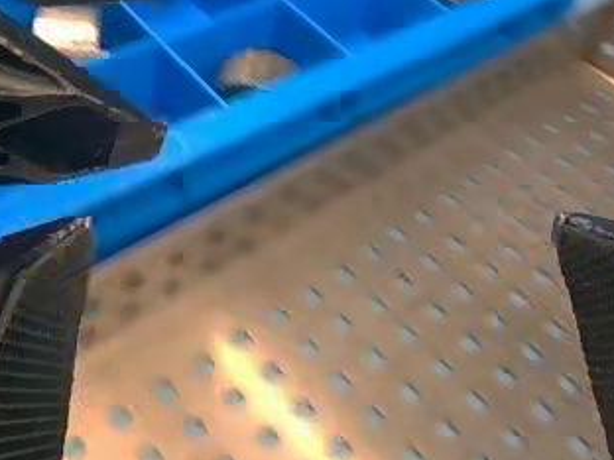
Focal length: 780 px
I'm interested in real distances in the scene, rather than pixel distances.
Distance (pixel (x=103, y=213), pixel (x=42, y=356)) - 13.1 cm.
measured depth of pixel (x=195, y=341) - 24.5 cm.
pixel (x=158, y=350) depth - 24.0 cm.
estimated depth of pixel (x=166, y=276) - 23.4 cm.
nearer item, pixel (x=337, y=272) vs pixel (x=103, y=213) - Pixel (x=103, y=213).
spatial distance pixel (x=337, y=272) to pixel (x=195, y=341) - 5.9 cm.
